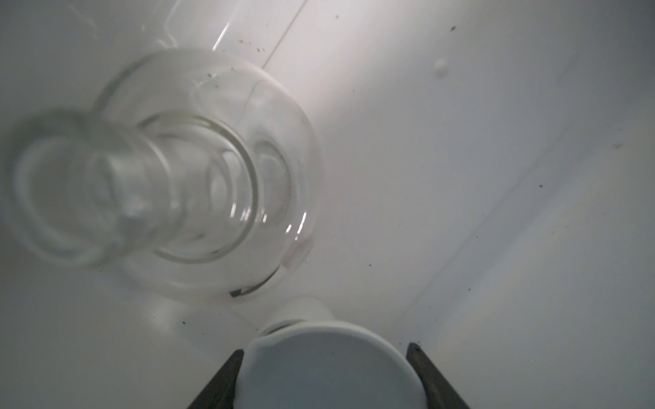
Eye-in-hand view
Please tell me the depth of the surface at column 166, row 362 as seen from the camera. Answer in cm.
approx. 14.0 cm
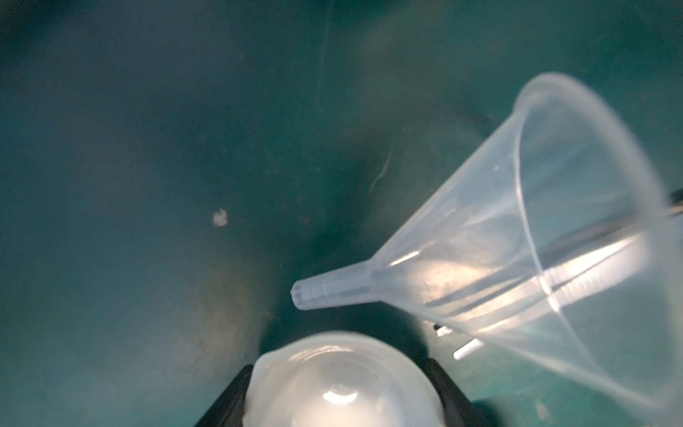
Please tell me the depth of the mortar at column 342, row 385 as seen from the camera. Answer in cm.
approx. 8.6 cm
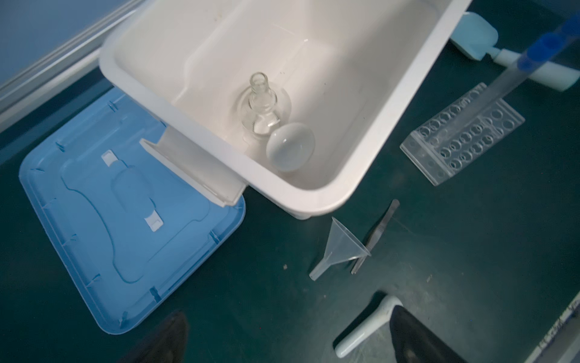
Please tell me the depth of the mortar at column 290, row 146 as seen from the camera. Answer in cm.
approx. 26.2 cm
